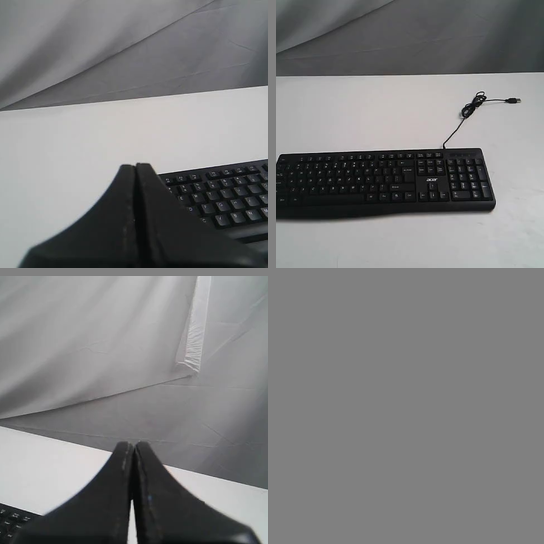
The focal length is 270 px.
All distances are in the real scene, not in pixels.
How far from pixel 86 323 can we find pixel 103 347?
0.376 feet

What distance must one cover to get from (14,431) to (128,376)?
1.618 feet

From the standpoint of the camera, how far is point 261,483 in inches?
42.61

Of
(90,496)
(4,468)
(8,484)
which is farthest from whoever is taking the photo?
(4,468)

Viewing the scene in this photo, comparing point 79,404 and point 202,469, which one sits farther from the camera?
point 79,404

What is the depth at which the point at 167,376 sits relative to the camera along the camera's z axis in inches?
42.25

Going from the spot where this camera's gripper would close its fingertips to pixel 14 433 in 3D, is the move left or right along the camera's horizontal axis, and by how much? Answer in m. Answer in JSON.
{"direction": "left", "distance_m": 0.333}

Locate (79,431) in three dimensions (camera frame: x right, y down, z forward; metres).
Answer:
(-0.242, 0.093, 1.225)

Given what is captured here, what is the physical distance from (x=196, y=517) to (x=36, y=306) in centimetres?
123.9

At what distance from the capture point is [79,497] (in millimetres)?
73

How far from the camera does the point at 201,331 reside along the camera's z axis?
995 mm

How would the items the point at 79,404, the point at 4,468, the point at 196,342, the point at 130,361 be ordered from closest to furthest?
the point at 4,468
the point at 196,342
the point at 130,361
the point at 79,404

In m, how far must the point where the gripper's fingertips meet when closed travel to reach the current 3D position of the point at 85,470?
0.533

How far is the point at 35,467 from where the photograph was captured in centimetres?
61.4

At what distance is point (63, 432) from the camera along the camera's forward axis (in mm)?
1245

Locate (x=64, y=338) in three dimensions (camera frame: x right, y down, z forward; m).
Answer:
(-0.291, -0.298, 1.138)

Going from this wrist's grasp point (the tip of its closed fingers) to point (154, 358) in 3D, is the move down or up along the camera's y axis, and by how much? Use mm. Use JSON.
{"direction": "up", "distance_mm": 231}

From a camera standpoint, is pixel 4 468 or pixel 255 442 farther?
pixel 255 442

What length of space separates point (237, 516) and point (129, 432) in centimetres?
67.6

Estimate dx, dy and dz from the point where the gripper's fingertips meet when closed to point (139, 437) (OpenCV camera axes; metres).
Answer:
(0.025, 0.085, 1.040)

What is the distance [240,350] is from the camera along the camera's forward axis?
0.992m

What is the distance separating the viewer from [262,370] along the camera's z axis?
39.09 inches

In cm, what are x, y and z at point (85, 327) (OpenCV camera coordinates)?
(-19.9, -33.7, 110.5)

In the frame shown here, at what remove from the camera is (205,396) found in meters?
1.058

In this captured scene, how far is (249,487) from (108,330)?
0.755 meters

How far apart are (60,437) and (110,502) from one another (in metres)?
1.236
